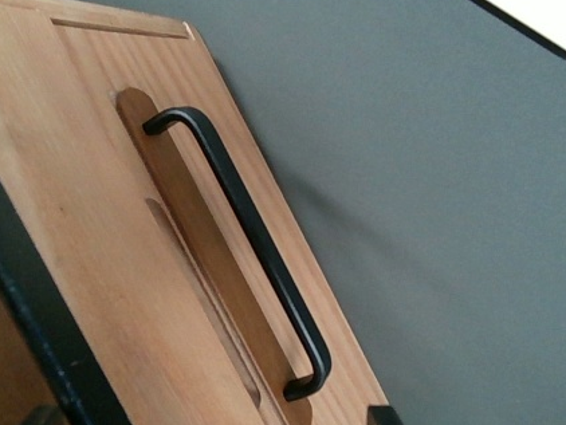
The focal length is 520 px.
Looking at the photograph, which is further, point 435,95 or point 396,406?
point 396,406

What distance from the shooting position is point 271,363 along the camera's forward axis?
0.280 metres

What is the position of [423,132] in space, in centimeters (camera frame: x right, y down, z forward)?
(9.2, -5.3, 35.4)

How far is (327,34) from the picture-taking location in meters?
0.360

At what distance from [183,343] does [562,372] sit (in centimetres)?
27.3

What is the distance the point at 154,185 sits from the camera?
0.259 metres

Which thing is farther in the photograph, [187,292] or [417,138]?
[417,138]

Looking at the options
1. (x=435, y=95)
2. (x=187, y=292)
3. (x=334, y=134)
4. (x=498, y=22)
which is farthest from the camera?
(x=334, y=134)

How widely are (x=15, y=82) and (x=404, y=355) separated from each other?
0.322 m

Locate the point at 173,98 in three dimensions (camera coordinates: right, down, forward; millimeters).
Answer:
(-67, -69, 312)

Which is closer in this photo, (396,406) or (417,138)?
(417,138)

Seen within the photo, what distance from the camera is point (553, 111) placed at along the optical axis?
32.5 centimetres

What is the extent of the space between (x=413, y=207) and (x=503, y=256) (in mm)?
67

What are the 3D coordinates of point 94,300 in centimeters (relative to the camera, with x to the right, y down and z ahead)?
(-7.3, 3.4, 19.3)

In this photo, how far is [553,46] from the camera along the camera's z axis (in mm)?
316

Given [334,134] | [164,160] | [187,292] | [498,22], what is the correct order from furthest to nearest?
[334,134], [498,22], [164,160], [187,292]

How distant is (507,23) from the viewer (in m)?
0.321

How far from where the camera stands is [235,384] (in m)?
0.247

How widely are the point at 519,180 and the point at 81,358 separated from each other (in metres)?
0.299

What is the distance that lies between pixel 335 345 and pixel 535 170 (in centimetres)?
17.4

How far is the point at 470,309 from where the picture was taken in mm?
371

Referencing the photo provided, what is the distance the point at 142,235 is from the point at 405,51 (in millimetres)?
214

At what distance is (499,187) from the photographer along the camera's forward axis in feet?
1.133
